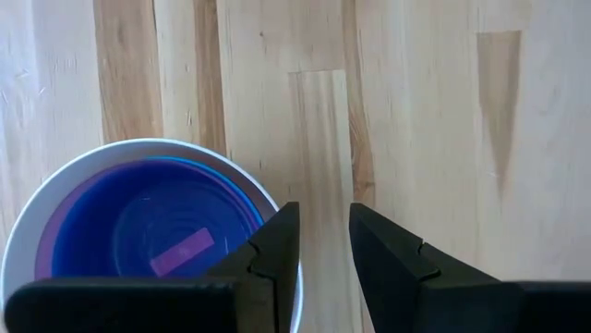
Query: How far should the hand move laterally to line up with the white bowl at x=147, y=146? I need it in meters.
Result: 0.091 meters left
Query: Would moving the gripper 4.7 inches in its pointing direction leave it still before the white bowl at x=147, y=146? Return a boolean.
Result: False
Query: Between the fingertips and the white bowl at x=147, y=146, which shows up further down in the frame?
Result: The fingertips
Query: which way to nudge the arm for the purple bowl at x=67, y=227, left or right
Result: Left
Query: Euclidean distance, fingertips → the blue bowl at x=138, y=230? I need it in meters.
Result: 0.147 meters
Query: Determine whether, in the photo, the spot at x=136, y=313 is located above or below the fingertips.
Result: Below
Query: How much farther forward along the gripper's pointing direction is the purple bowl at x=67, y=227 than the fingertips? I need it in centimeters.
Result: 5.6 centimeters
